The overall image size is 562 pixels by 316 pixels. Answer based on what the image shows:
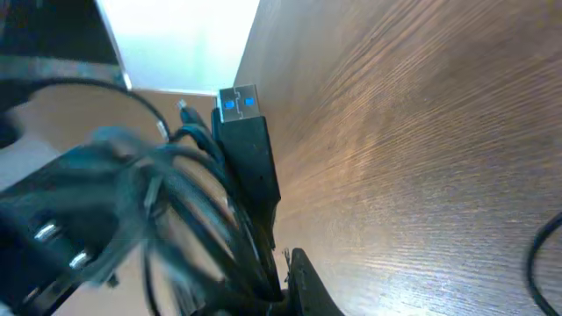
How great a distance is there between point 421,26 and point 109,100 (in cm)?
103.2

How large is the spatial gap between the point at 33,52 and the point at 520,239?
1276 millimetres

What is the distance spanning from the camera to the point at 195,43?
829mm

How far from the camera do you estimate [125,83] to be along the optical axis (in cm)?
101.0

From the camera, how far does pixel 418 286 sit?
20.2cm

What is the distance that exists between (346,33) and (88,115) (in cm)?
93.8

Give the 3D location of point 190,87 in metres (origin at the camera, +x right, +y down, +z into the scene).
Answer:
(-0.324, -0.259, 1.053)

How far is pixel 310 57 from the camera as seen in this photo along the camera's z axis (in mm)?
388

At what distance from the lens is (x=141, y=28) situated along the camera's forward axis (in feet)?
2.488

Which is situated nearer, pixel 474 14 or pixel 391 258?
pixel 474 14

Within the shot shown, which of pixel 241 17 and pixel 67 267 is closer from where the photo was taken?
pixel 67 267

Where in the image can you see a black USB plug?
(246, 144)

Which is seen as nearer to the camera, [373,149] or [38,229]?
[38,229]

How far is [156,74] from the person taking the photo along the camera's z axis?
960 mm

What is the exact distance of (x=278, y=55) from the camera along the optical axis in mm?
521

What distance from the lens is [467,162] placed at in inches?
6.66

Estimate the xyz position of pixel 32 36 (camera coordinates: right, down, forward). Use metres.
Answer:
(-0.814, -0.400, 0.936)

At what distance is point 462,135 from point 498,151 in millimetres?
24
